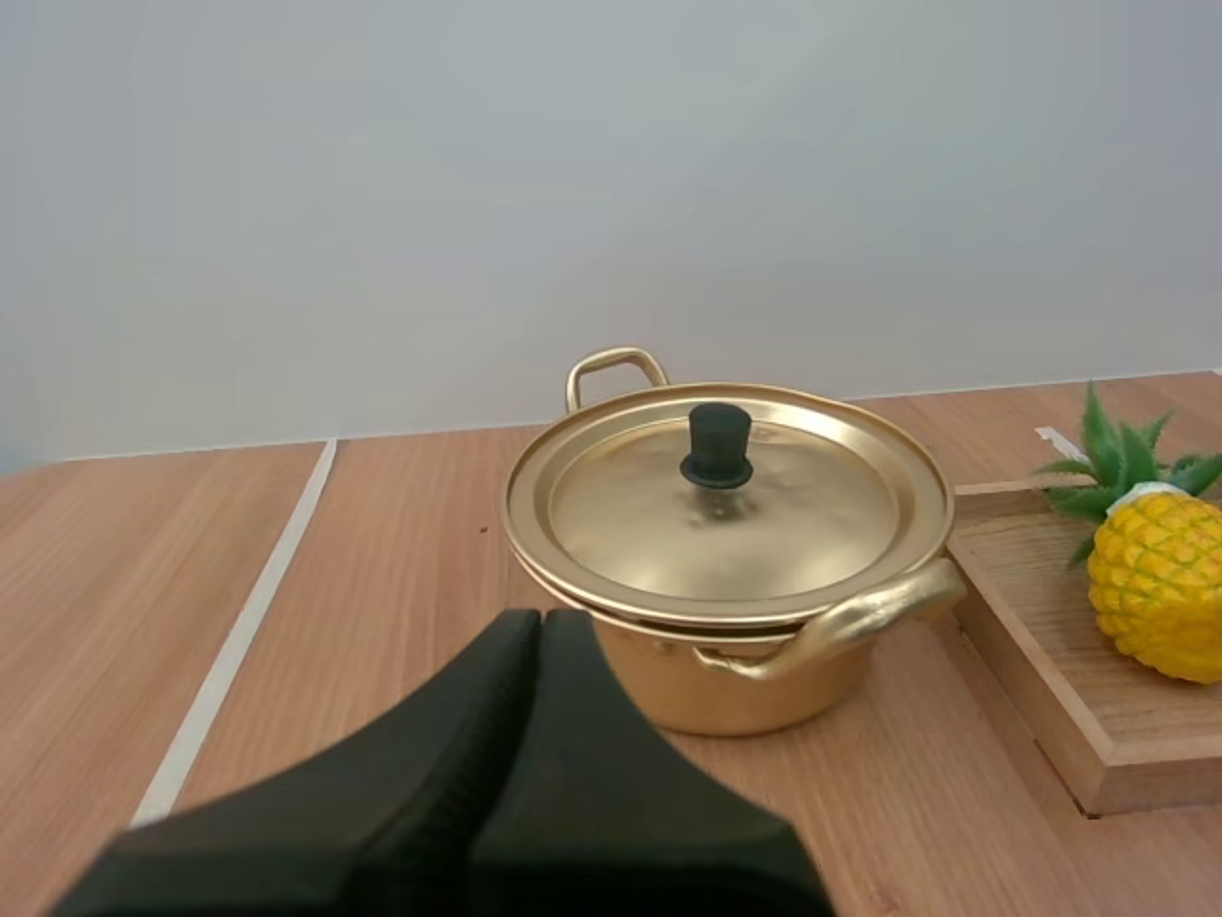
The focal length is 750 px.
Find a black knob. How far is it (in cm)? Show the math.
Pixel: (716, 442)
Endpoints: (716, 402), (716, 488)
Apparent size = 488 - 402 = 86 px
True size ≈ 3.2 cm
Distance = focal length × true size / apparent size = 750 × 3.2 / 86 = 27.9 cm
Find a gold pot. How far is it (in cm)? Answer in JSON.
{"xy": [736, 574], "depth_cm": 24.2}
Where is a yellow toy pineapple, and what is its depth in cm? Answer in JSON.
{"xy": [1154, 574], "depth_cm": 25.5}
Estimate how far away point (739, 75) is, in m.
0.399
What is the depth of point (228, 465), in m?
0.470
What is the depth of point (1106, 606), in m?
0.269
